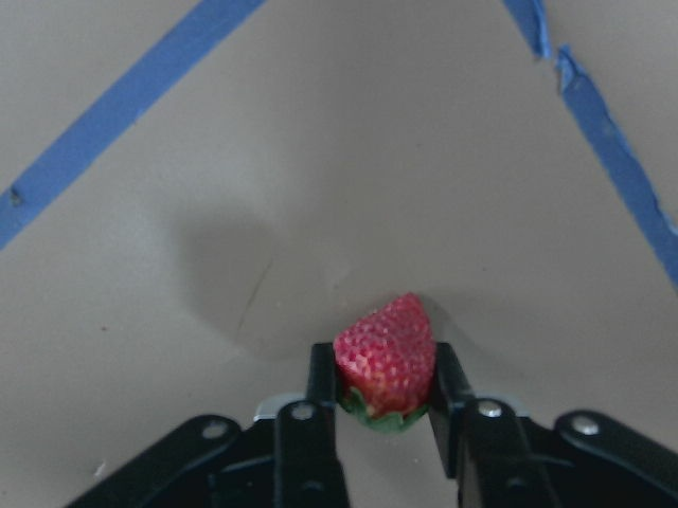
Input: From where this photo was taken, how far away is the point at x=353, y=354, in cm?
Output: Around 13.5 cm
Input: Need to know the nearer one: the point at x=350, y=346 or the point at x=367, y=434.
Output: The point at x=350, y=346
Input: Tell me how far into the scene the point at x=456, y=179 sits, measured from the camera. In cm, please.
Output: Around 14.3 cm
